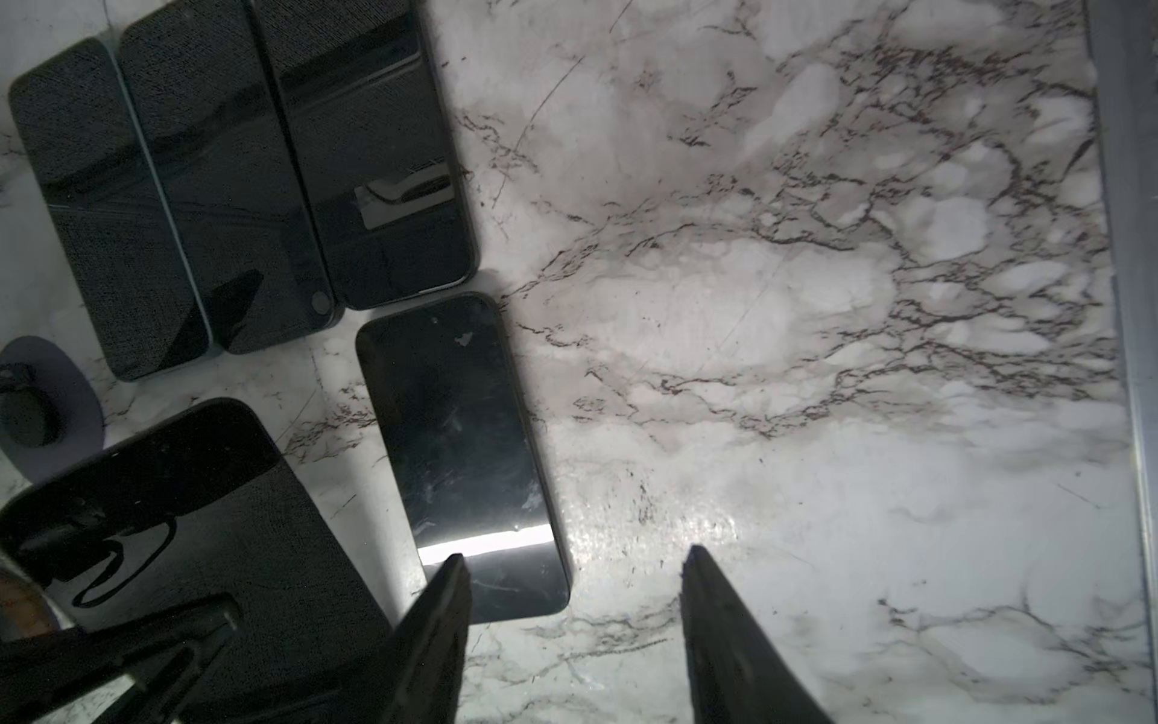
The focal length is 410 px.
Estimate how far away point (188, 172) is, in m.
0.190
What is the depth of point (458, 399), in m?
0.184
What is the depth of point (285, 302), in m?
0.193
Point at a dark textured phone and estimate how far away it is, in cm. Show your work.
Position in the image: (432, 353)
Endpoints: (420, 306), (506, 619)
Size in the image = √((506 - 420)² + (619 - 306)²) = 325 px
Actual size ≈ 14.6 cm
Depth = focal length × actual size / size in the image = 410 × 14.6 / 325 = 18.4 cm
